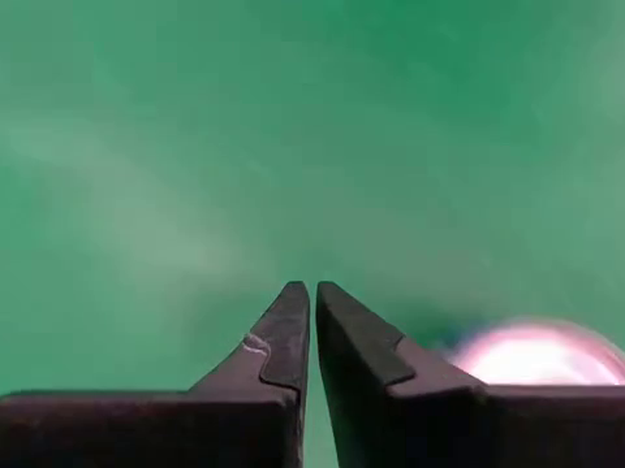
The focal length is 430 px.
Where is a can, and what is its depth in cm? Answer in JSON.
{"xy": [529, 351], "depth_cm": 17.4}
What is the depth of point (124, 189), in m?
0.202
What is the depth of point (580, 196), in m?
0.183
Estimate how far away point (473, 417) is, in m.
0.038
